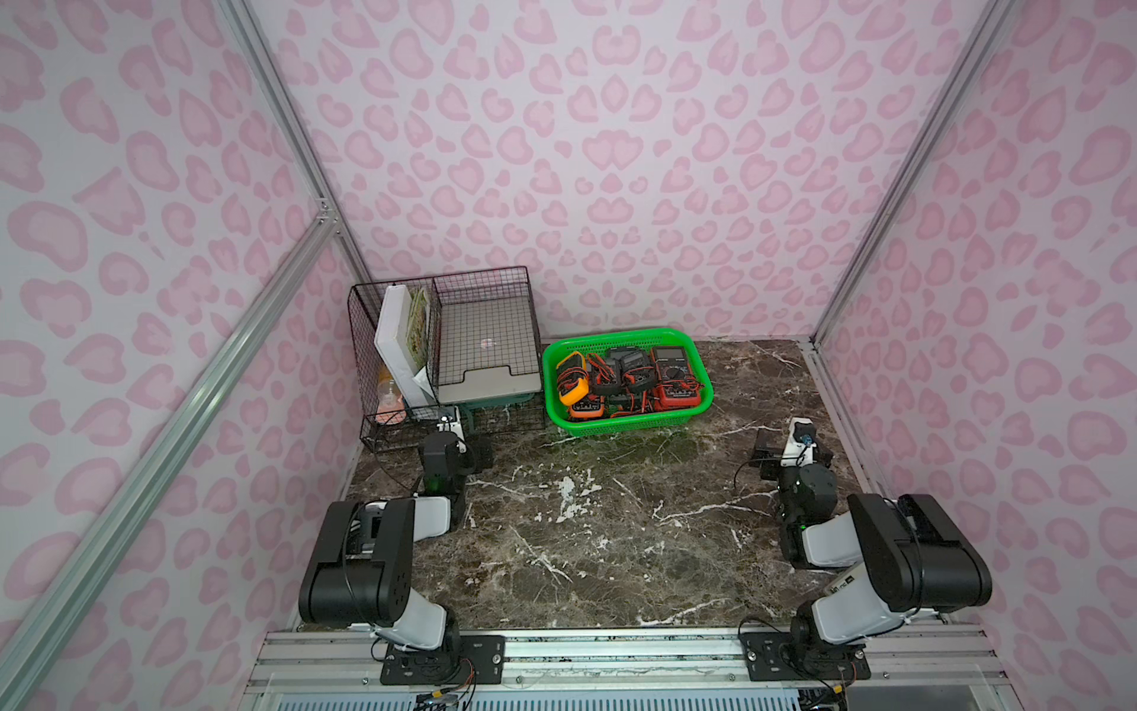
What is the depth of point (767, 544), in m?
0.88
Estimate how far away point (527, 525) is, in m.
0.91
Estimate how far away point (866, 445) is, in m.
1.08
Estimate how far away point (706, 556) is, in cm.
86.2
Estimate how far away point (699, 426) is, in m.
1.05
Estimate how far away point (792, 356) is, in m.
1.20
